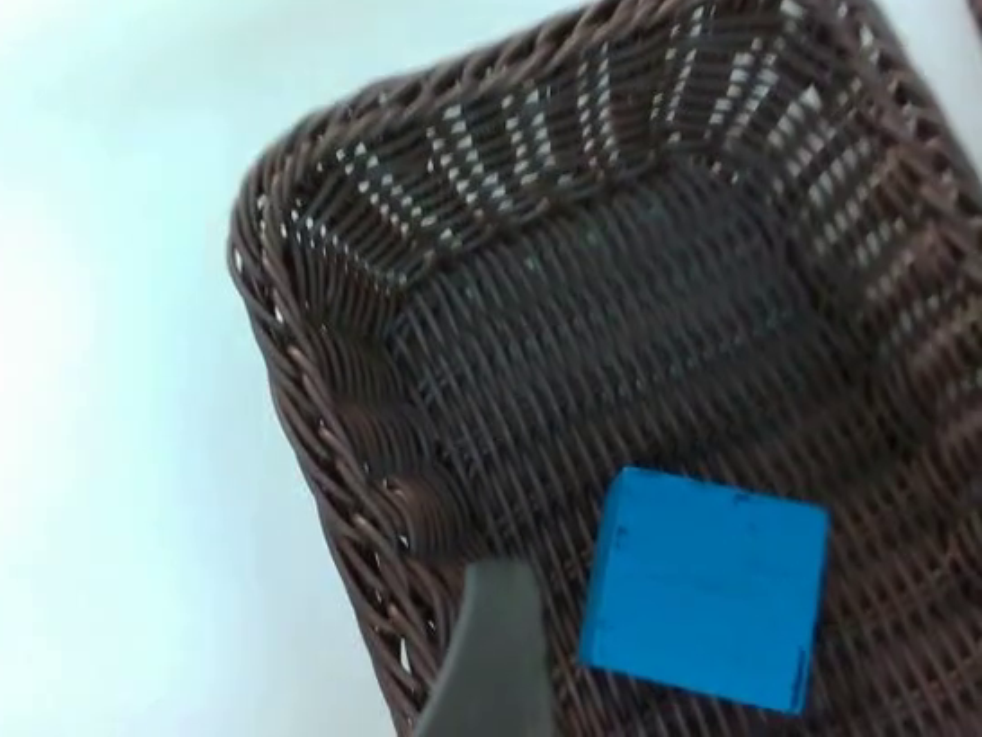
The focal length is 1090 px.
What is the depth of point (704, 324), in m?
0.335
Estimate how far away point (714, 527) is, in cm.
26.8
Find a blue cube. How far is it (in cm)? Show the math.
Location: (707, 570)
Opposite edges: (686, 689), (729, 489)
Size in pixels = sqrt((729 - 686)**2 + (689 - 489)**2) = 205 px
Real size ~ 4.9 cm
Depth = focal length * real size / size in pixels = 1090 * 4.9 / 205 = 26.1 cm
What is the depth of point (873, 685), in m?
0.304
